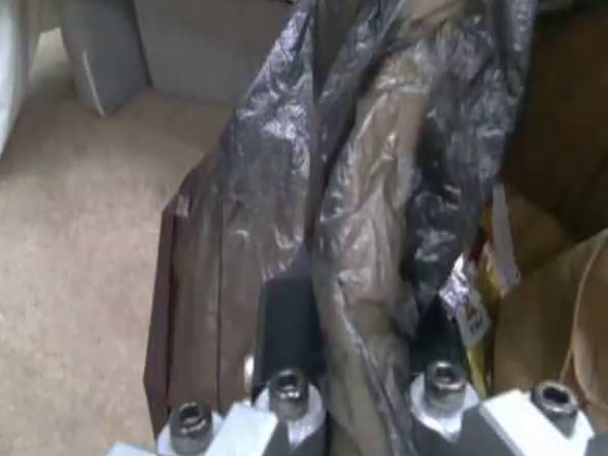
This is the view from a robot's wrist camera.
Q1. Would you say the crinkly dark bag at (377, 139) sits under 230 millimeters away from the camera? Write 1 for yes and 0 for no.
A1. 1

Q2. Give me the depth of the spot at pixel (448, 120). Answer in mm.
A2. 112 millimeters.

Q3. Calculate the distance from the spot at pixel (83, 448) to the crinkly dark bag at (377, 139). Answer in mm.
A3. 452 millimeters.

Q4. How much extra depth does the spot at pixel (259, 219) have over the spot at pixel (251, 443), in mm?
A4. 54 millimeters.

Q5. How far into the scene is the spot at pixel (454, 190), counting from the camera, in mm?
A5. 115 millimeters.

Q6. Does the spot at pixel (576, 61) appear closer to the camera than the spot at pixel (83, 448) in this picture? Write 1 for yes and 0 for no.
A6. 1

